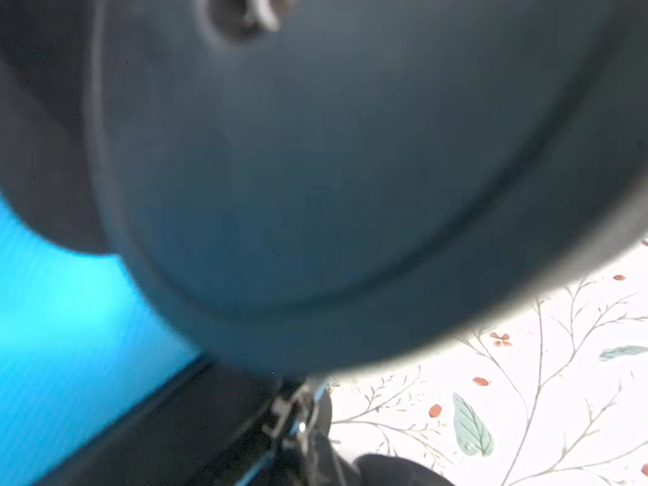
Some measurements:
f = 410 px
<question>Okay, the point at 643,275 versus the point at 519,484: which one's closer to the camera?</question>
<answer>point at 519,484</answer>
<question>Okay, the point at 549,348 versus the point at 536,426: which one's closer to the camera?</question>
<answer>point at 536,426</answer>
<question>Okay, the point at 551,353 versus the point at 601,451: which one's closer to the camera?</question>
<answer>point at 601,451</answer>
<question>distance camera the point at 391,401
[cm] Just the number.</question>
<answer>21.9</answer>
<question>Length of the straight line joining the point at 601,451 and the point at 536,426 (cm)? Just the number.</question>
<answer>2.6</answer>
